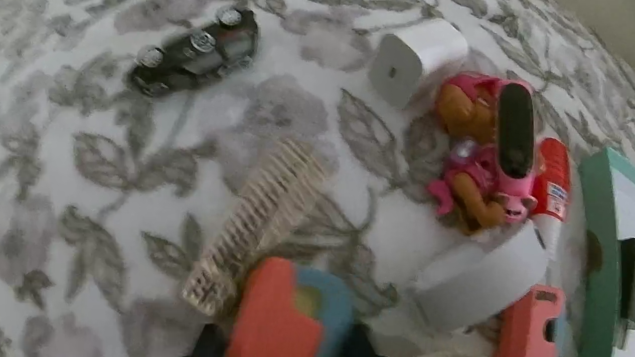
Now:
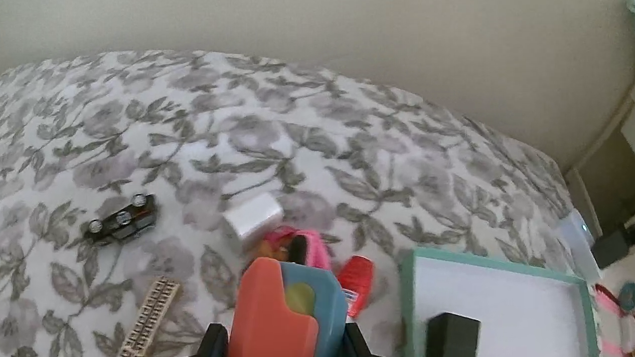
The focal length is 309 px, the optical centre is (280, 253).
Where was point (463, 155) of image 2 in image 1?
[599, 62]
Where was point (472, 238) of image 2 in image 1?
[624, 156]
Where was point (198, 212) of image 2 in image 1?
[322, 46]
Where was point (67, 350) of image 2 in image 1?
[99, 270]
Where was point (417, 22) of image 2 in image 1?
out of view
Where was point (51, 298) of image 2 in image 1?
[74, 187]
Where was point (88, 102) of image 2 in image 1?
out of view
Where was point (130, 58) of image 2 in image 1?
out of view
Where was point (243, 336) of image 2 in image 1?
moved
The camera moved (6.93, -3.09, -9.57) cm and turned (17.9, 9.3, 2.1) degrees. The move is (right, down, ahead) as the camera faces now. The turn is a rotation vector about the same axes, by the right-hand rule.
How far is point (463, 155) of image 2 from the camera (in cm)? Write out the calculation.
Match in image 1: (599, 62)
Lens distortion: too large to triangulate
Depth ≈ 35.7 cm
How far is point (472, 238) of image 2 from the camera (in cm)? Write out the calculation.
Match in image 1: (624, 156)
Lens distortion: too large to triangulate
Depth ≈ 29.3 cm
